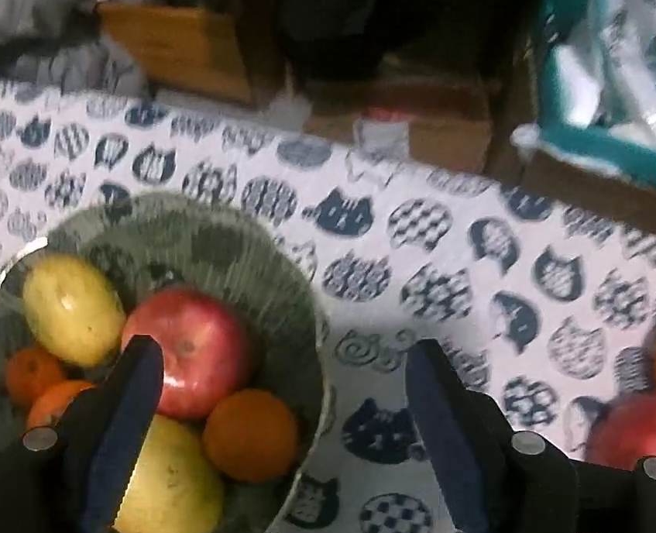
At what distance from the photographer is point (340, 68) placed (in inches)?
29.11

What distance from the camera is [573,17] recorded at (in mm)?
468

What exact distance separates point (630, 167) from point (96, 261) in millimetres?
472

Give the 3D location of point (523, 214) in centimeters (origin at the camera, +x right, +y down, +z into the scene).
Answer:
(13.0, -3.2, 29.7)

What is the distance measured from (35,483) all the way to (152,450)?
0.472 feet

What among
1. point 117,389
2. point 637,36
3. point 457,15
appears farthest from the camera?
point 457,15

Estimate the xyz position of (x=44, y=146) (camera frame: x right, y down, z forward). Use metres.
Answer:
(-0.262, -0.108, 0.378)

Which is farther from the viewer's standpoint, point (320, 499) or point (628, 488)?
point (320, 499)

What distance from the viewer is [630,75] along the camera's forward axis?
1.266ft

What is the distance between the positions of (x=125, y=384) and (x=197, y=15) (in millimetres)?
764

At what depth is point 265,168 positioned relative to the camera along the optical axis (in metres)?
0.338

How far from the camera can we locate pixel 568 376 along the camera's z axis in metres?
0.262

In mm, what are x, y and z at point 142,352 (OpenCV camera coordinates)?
(-44, 21, 108)

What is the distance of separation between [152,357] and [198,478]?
118mm

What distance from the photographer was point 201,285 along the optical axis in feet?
1.040

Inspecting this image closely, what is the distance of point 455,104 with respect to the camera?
0.651 m

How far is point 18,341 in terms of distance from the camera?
0.928 ft

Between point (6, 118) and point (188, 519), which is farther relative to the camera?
point (6, 118)

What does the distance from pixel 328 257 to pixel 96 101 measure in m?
0.266

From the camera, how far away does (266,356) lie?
0.895 ft

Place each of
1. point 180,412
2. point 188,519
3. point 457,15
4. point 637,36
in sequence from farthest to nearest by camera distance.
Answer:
point 457,15
point 637,36
point 180,412
point 188,519

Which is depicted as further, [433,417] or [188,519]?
[188,519]
